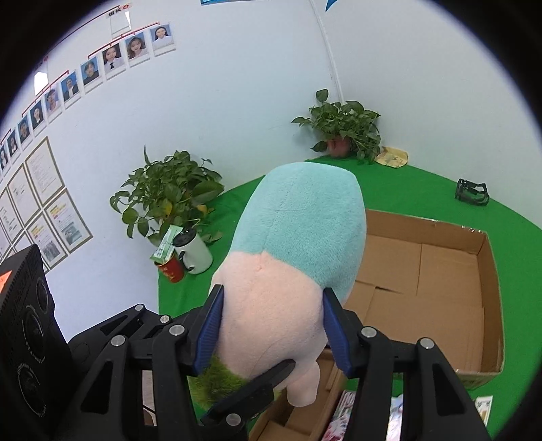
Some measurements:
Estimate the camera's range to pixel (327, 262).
Approximately 10.4cm.
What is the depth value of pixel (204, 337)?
Maybe 7.1cm.
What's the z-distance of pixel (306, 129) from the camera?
It's roughly 111.1cm from the lens.
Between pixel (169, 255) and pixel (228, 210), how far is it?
I get 38.3cm.
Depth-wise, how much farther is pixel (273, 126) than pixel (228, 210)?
Depth difference is 16.4cm.
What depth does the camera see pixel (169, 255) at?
I'd estimate 52.2cm.
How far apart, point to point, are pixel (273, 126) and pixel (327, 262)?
Straight line: 109.5cm.
